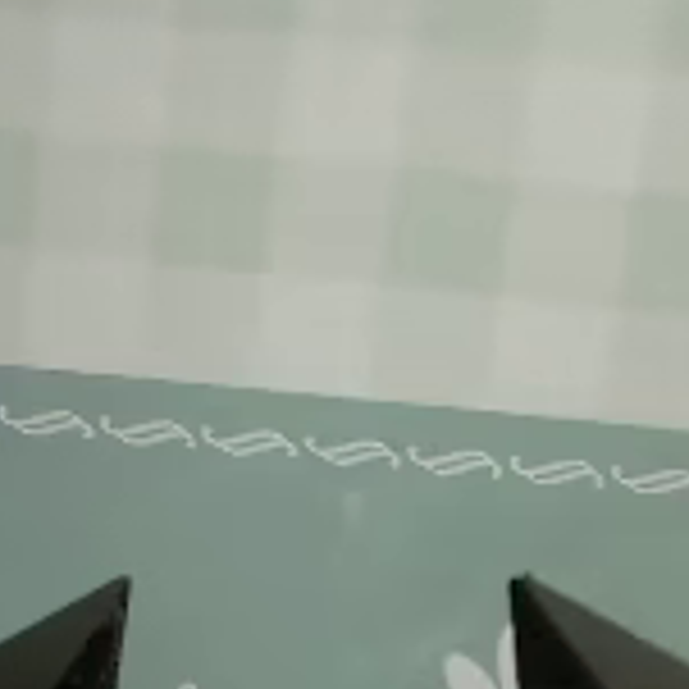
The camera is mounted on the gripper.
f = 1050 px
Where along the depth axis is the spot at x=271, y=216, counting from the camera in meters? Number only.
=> 0.354
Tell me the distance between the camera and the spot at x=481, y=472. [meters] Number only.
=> 0.359
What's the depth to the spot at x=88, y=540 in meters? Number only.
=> 0.356
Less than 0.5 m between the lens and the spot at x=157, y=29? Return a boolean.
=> true
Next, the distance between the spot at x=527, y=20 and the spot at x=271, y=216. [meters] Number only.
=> 0.106
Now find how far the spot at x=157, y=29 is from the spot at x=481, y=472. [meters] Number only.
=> 0.184
